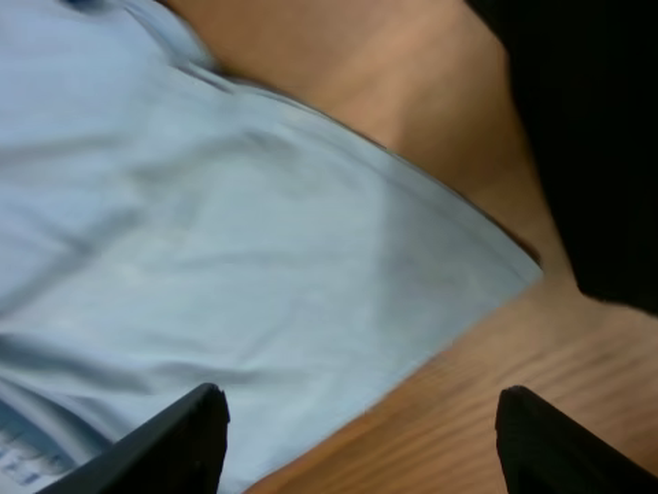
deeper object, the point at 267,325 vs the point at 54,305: point at 54,305
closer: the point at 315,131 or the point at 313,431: point at 315,131
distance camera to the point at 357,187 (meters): 0.205
